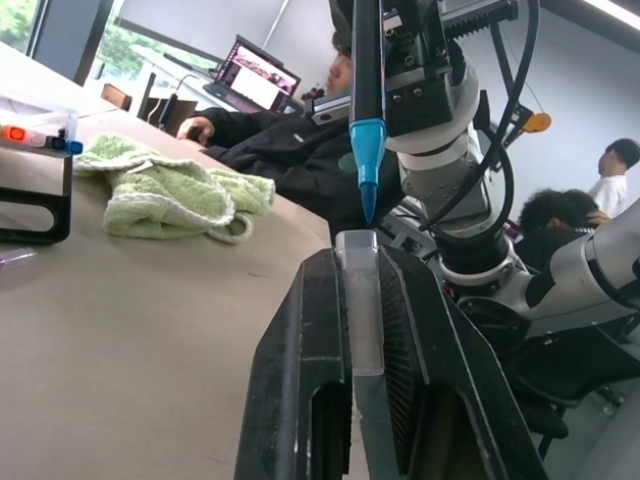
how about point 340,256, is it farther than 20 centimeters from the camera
Nope.
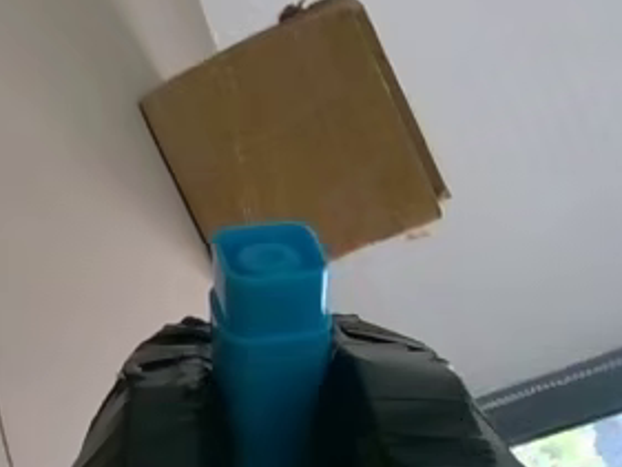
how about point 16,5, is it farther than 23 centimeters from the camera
Yep.
